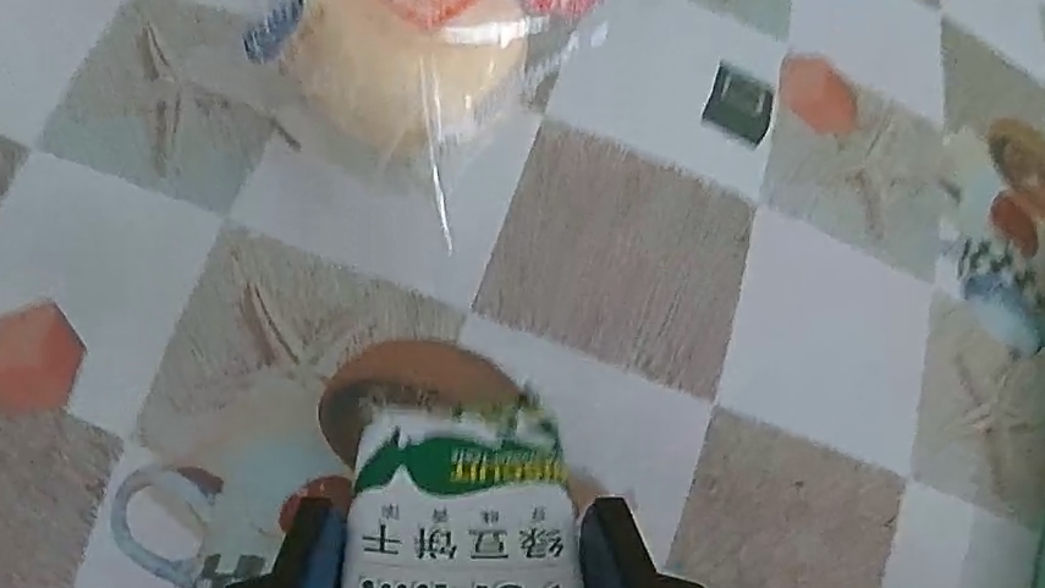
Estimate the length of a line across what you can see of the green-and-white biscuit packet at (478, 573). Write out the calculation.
Physical span ≈ 3.5 cm
Edges: (344, 573), (579, 573)
Apparent span = 579 − 344 = 235 px
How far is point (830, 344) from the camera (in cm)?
19.1
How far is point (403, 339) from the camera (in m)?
0.181
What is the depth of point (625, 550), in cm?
9.9
